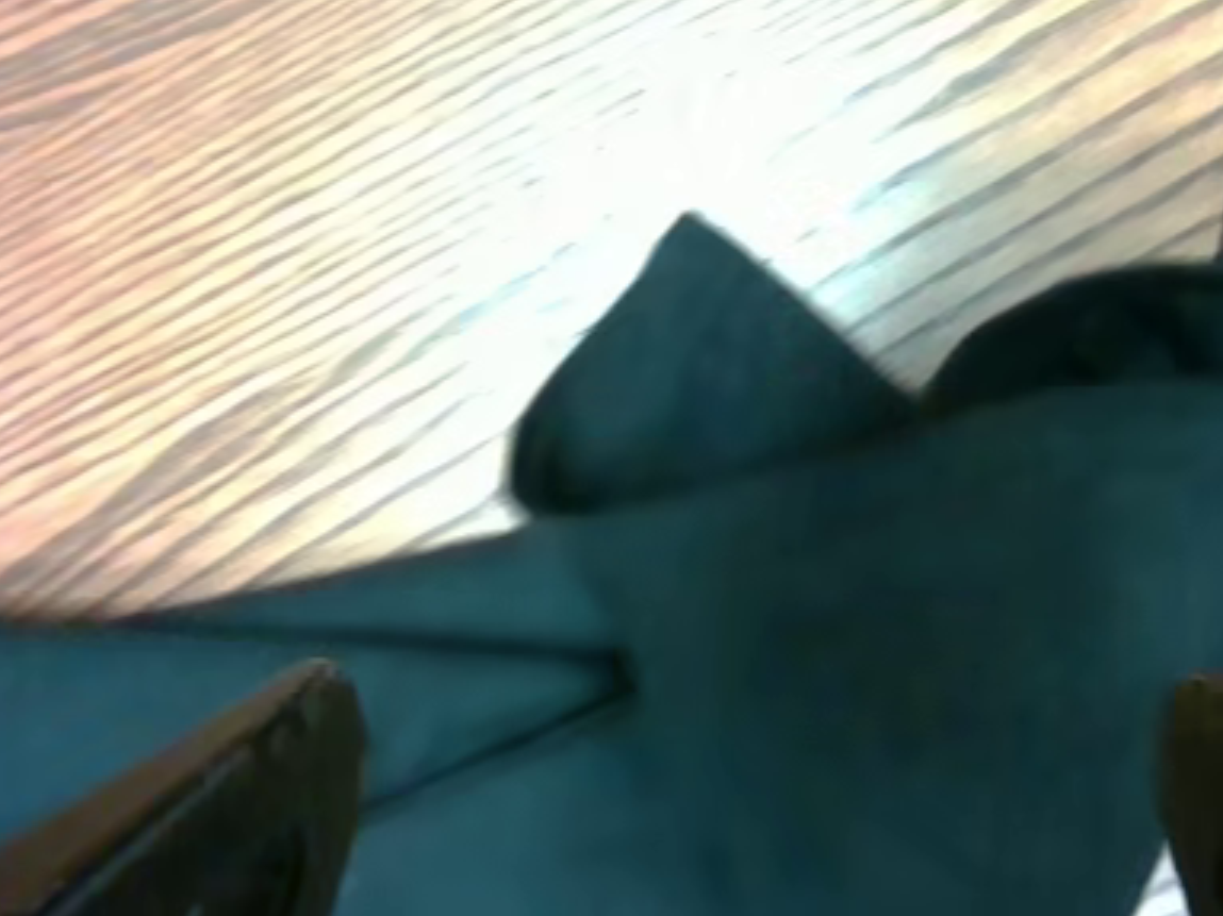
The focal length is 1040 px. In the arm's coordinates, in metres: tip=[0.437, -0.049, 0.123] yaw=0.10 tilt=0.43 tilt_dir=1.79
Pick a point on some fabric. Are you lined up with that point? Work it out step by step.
Fabric: pixel (771, 697)
Going straight down, the gripper lands at: (791, 507)
Gap right in the image ≈ -0.005 m
Gap up in the image ≈ -0.041 m
Image right, in the arm's axes = (cos(yaw), sin(yaw)) = (cos(0.10), sin(0.10)) = (0.995, 0.100)
Image up, in the arm's axes = (-sin(yaw), cos(yaw)) = (-0.100, 0.995)
Move = gap right × image right + gap up × image up = -0.005 × (0.995, 0.100) + (-0.041) × (-0.100, 0.995) = (-0.001, -0.041) m
Target = tip + move = (0.437, -0.049) + (-0.001, -0.041) = (0.436, -0.090) m
Distance to move = √((-0.001)² + (-0.041)²) = 0.041 m
Lined up (within 0.02 m)? 0.041 ≥ 0.02, so no
